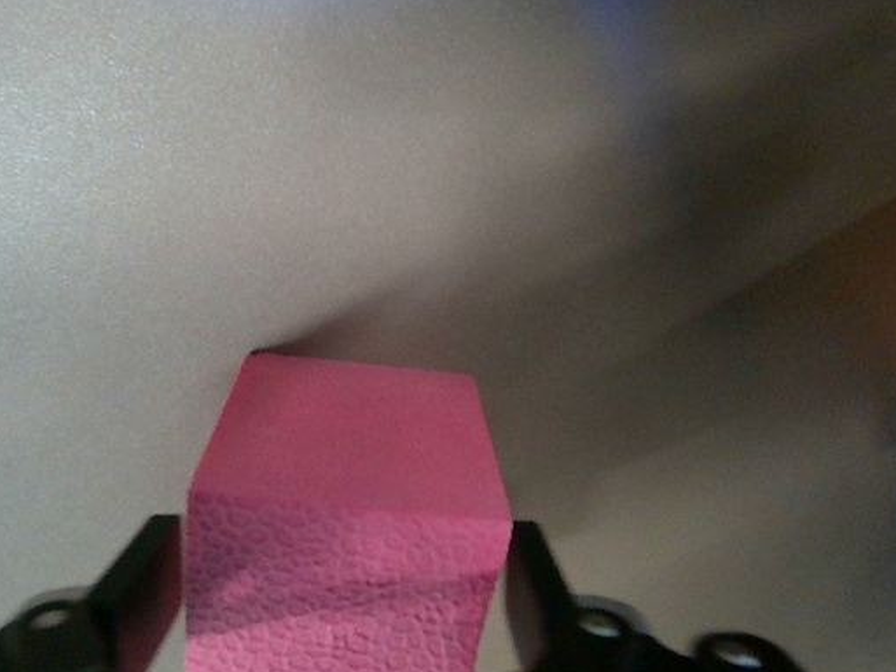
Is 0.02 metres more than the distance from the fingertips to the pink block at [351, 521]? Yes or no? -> No
